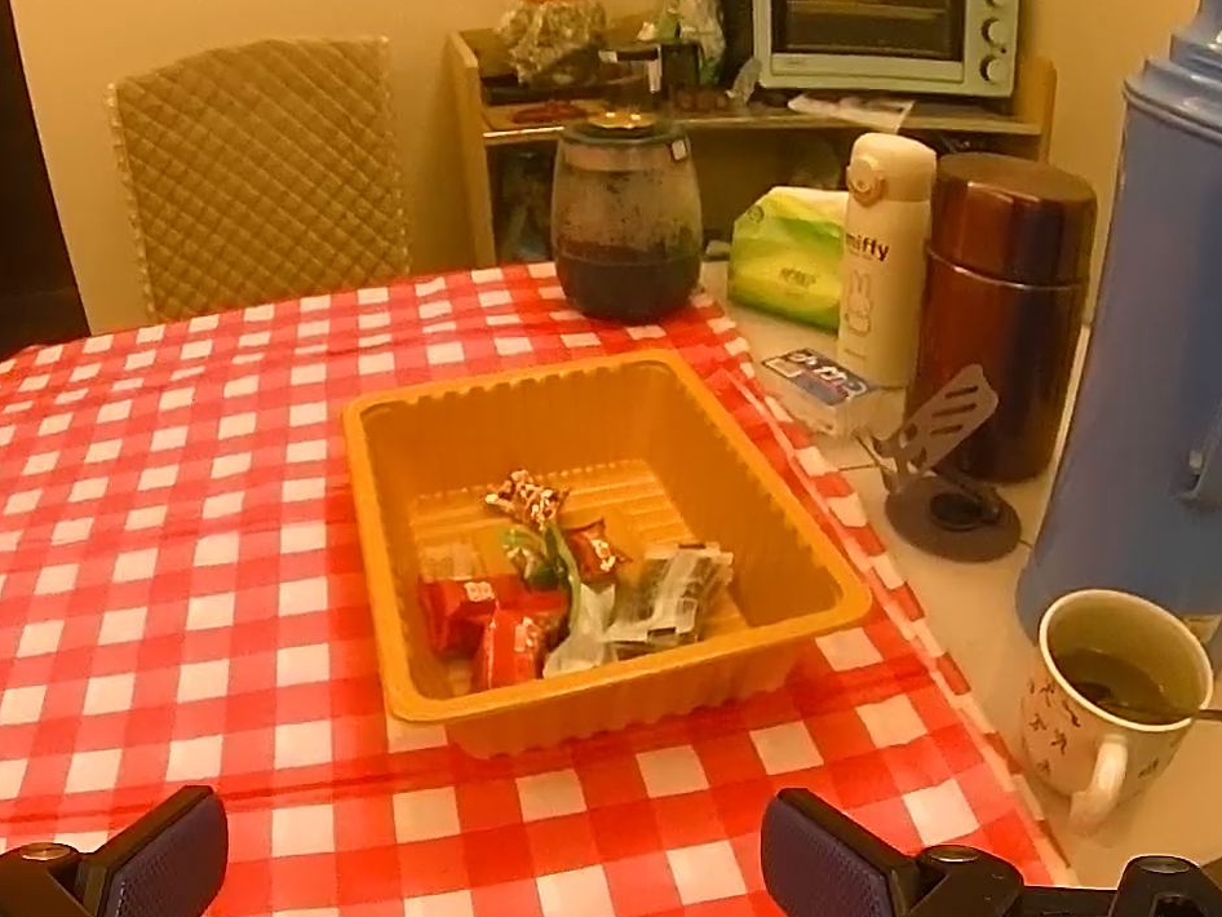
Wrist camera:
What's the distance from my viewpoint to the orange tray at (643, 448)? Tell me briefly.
The camera is separated from the orange tray at (643, 448) by 61.1 cm.
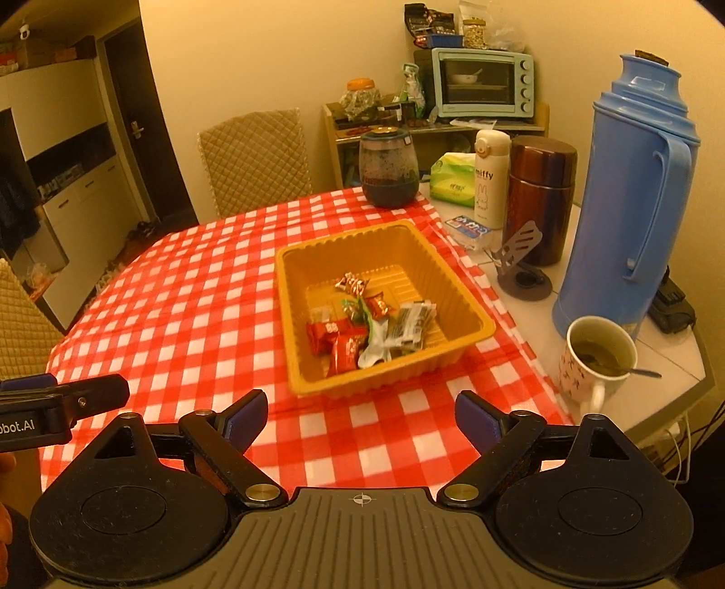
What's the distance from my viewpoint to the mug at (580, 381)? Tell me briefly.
The camera is separated from the mug at (580, 381) by 28.1 cm.
